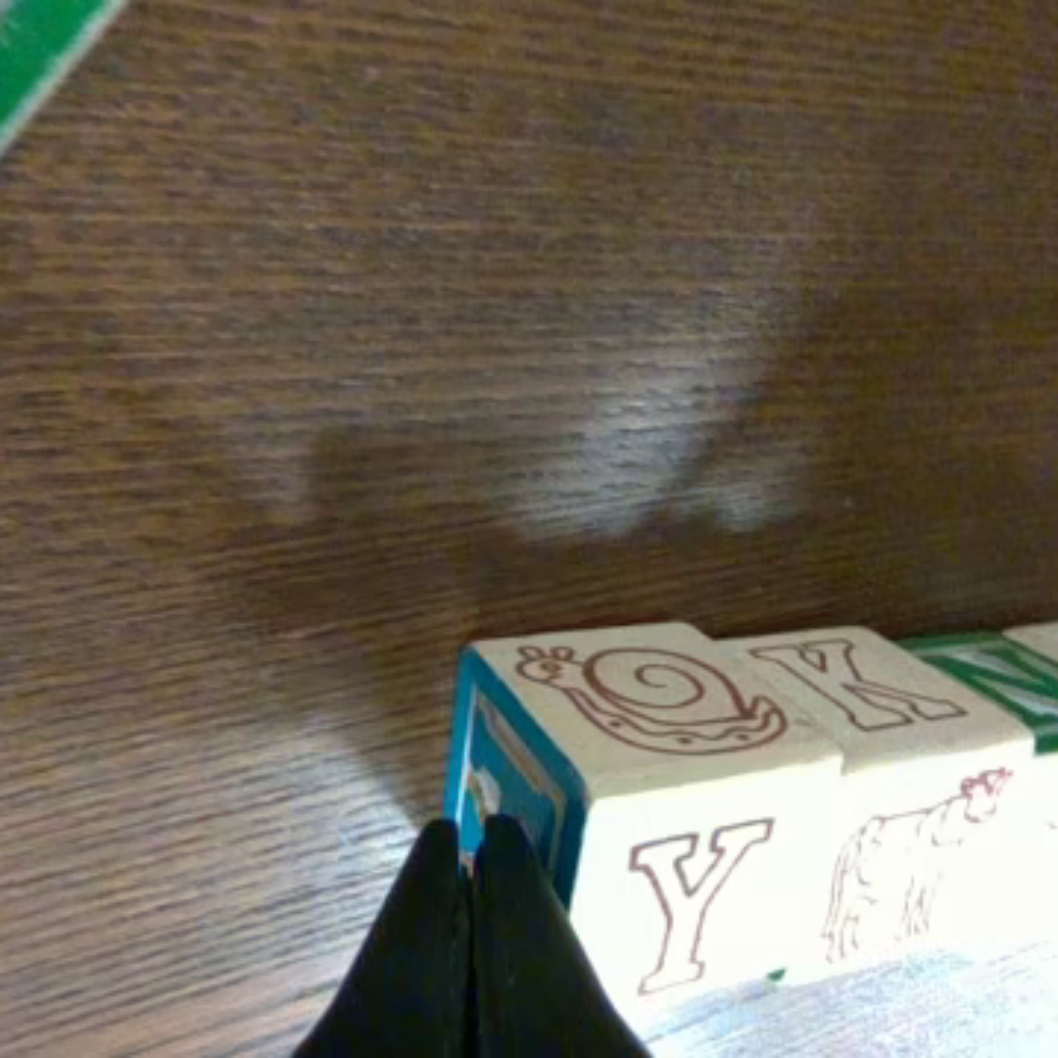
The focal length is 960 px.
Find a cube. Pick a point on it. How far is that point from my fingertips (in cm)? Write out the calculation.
Where the fingertips would meet: pixel (473, 869), depth: about 9.5 cm
Cube: pixel (659, 768), depth: about 9.1 cm
Ahead = object depth - fingertip depth = 9.1 - 9.5 = -0.4 cm
Right of the fingertips: about 1.8 cm
Down from the fingertips: about -1.1 cm
Straight-line distance = sqrt(ahead^2 + right^2 + down^2) = sqrt((-0.4)^2 + 1.8^2 + (-1.1)^2) = 2.1 cm
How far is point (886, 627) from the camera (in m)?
0.14
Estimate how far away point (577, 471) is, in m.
0.11
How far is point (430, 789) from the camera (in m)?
0.12
